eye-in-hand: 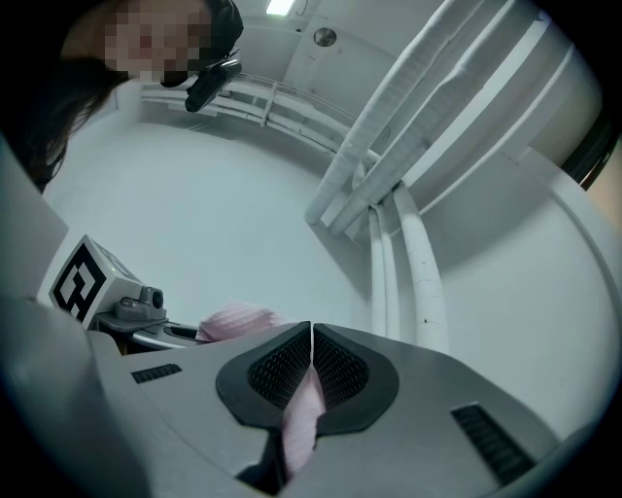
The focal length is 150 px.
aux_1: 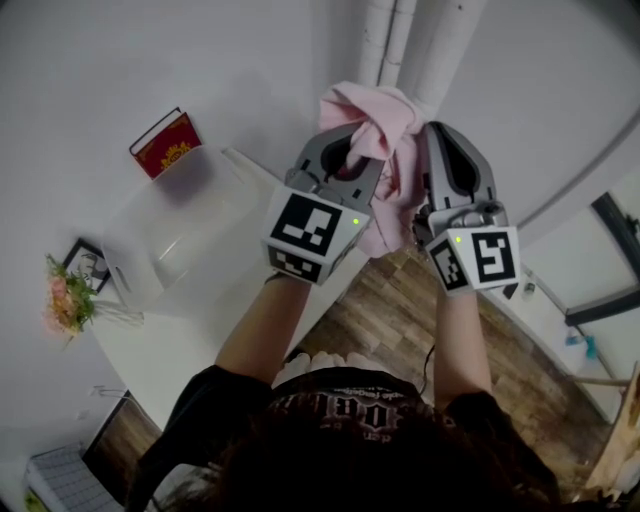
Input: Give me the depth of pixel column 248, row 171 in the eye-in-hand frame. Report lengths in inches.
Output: 40.1
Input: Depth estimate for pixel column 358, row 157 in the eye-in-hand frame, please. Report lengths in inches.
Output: 24.3
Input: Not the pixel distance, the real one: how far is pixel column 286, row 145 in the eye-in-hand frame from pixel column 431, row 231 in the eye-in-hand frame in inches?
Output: 66.8
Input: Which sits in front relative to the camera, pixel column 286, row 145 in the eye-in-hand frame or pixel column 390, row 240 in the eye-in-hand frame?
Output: pixel column 390, row 240 in the eye-in-hand frame
